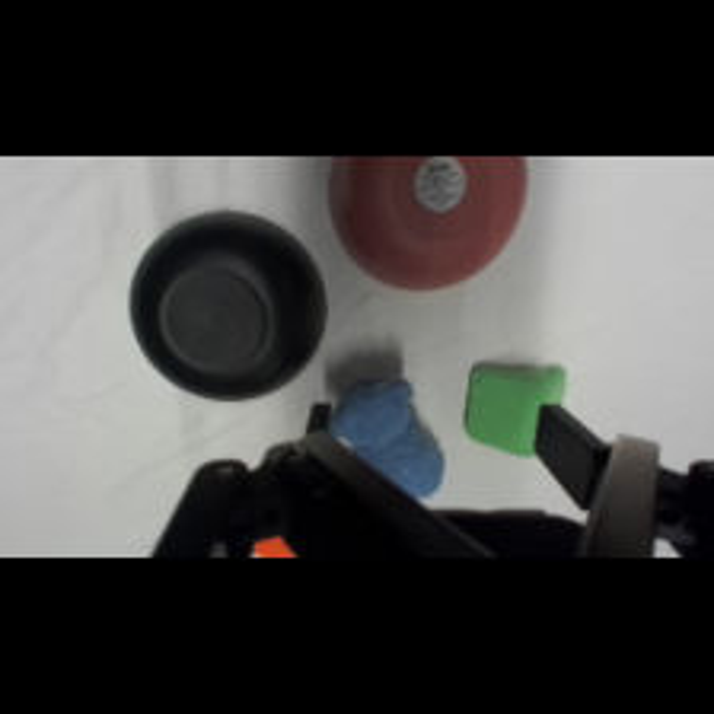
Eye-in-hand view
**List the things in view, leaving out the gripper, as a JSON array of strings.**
["black bowl", "red bowl", "blue fuzzy object", "green squarish object", "orange object"]

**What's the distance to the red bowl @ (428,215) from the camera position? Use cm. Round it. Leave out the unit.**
33

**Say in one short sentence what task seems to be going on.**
The gripper seems to be reaching for small soft-looking objects, perhaps to put them in a bowl.

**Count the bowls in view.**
two bowls

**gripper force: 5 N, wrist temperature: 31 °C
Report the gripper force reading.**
5 N

